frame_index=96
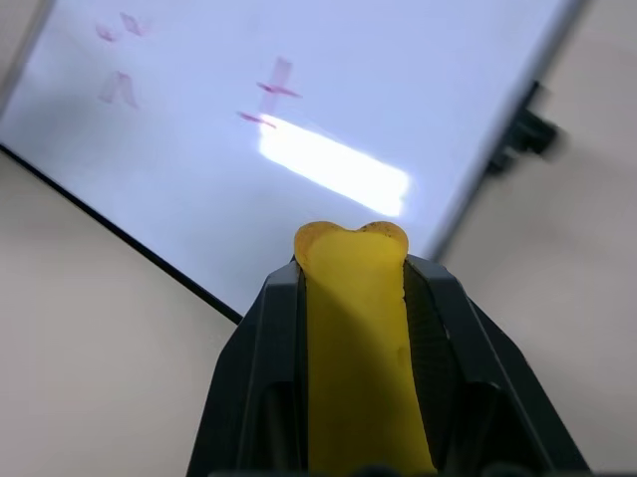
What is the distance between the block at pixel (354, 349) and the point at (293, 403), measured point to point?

28 millimetres

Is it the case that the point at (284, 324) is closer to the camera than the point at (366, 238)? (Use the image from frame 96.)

yes

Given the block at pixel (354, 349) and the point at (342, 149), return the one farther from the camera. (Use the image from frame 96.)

the point at (342, 149)

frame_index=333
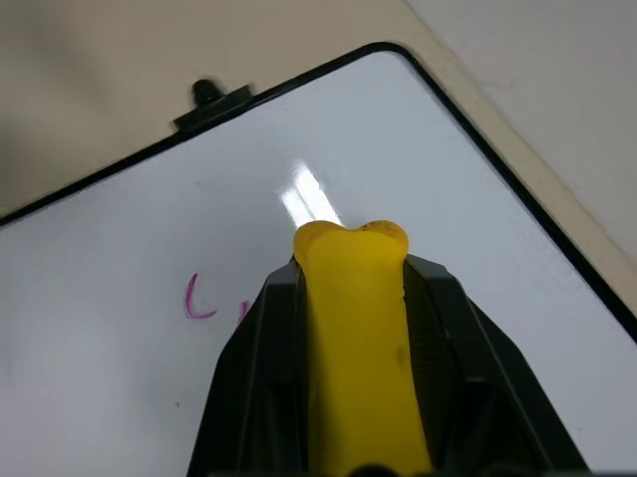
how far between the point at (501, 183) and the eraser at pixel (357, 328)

78 millimetres

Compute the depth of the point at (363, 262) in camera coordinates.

95 millimetres

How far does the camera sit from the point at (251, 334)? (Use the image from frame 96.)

70 millimetres

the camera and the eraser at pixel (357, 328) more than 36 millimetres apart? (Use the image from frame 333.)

yes

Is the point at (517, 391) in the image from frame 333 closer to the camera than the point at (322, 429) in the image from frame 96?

yes

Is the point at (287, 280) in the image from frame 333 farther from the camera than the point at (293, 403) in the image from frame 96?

yes

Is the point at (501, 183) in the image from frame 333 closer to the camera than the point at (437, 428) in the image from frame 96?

no

